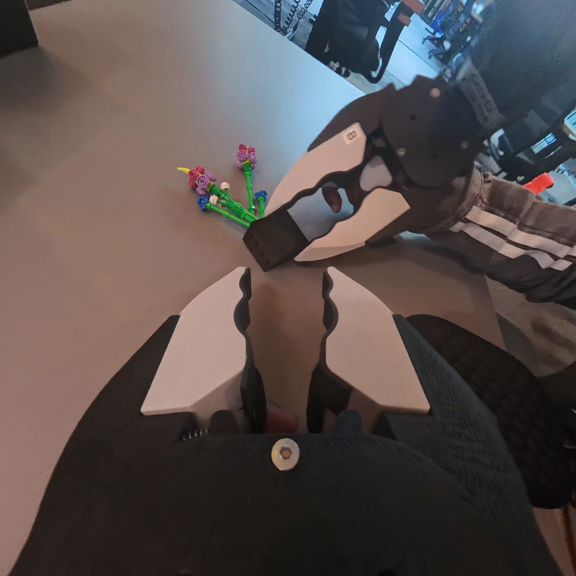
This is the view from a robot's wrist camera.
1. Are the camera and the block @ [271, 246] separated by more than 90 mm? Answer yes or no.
Yes.
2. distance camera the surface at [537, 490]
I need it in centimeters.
18.1 cm.
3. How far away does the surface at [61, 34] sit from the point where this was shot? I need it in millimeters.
215 mm.
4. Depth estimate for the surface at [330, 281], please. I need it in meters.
0.113 m.
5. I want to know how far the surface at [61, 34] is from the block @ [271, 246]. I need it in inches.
10.7 in.
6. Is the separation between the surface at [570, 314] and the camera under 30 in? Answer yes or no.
No.
